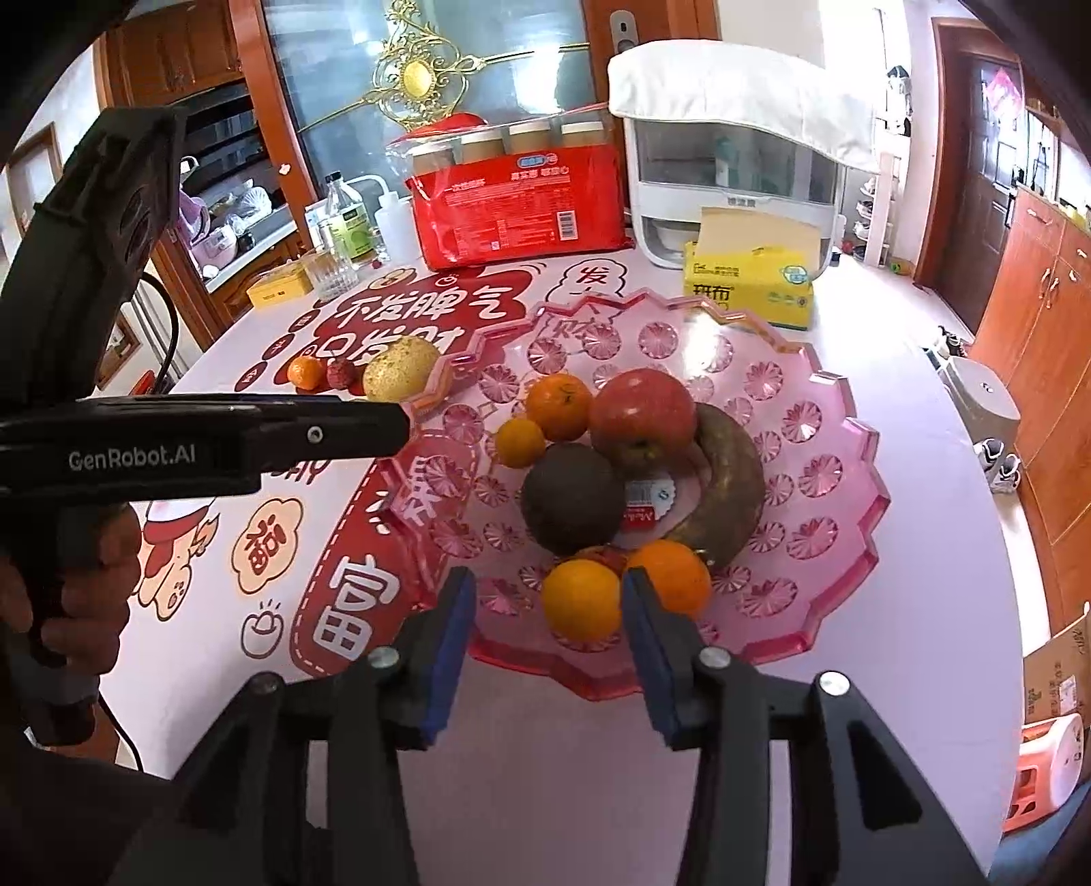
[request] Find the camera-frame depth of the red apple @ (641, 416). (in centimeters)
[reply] ~22.5 centimeters
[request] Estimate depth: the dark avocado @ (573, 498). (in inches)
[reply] ~8.0 inches
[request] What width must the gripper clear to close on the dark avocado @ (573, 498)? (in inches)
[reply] ~2.2 inches
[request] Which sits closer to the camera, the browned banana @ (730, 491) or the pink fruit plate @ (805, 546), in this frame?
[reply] The pink fruit plate
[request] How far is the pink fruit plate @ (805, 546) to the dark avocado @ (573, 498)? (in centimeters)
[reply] ~12.0 centimeters
